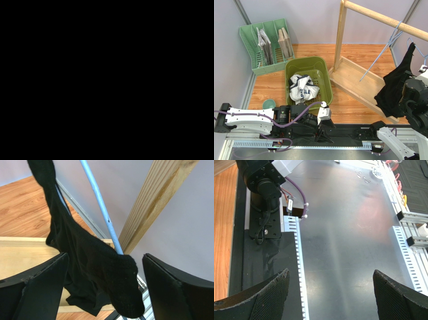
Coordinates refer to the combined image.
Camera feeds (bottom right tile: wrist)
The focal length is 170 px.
Q1. the depth at the metal base plate at (346,236)? Answer in a sentence.
A1. By my estimate, the metal base plate at (346,236) is 48.7 centimetres from the camera.

Q2. gripper has to go left to reach the metal base plate at (346,236)? Return a boolean.
A2. False

